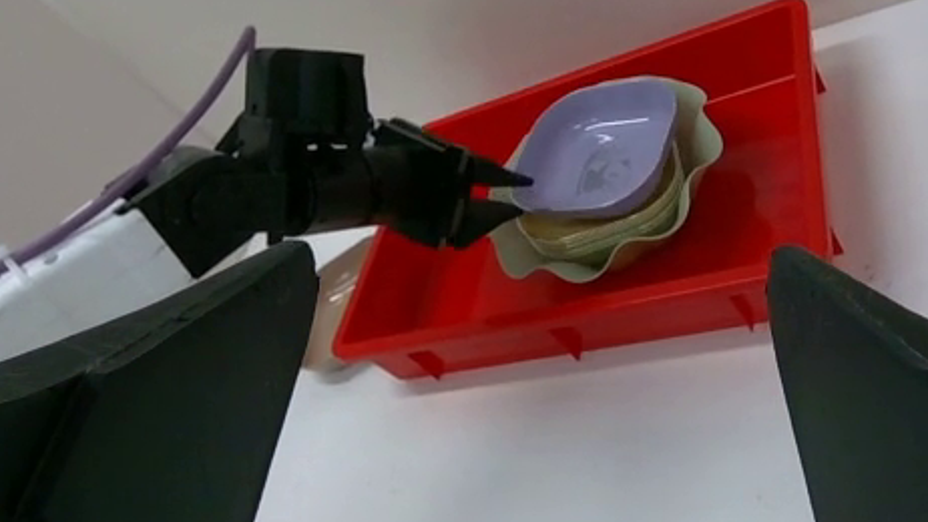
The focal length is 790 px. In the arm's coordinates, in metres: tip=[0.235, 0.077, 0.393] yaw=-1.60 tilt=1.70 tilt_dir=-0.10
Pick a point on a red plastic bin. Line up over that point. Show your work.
Red plastic bin: pixel (685, 296)
Going straight down, the gripper lands: below the image
Offset right in the image ~ -0.088 m
Offset up in the image ~ 0.239 m
Image right, in the arm's axes = (cos(yaw), sin(yaw)) = (cos(-1.60), sin(-1.60)) = (-0.029, -1.000)
Image up, in the arm's axes = (-sin(yaw), cos(yaw)) = (1.000, -0.029)
Move = offset right * image right + offset up * image up = -0.088 * (-0.029, -1.000) + 0.239 * (1.000, -0.029) = (0.242, 0.081) m
New position = tip + move = (0.235, 0.077) + (0.242, 0.081) = (0.477, 0.158) m
Length of the move = sqrt(0.242**2 + 0.081**2) = 0.255 m
Lined up to begin with (within 0.02 m)? 0.255 >= 0.02, so no
